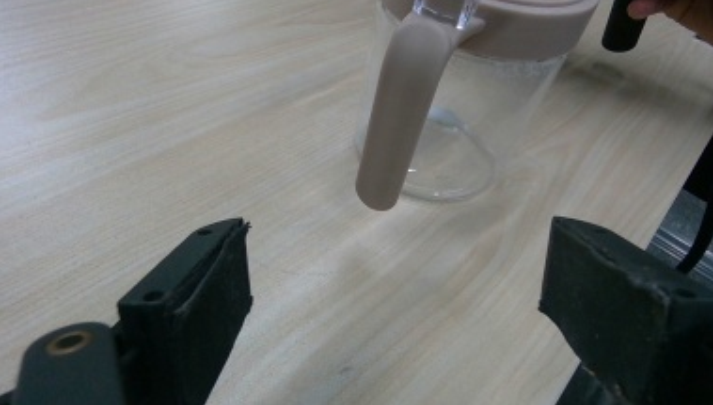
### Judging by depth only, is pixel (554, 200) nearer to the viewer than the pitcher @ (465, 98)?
no

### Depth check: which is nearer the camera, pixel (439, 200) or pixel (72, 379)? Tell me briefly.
Pixel (72, 379) is closest.

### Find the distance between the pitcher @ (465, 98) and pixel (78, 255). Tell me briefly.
My estimate is 0.16 m.

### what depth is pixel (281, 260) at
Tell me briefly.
Its depth is about 0.16 m.

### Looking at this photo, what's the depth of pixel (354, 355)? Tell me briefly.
About 0.14 m.

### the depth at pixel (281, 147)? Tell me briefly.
Pixel (281, 147) sits about 0.21 m away.

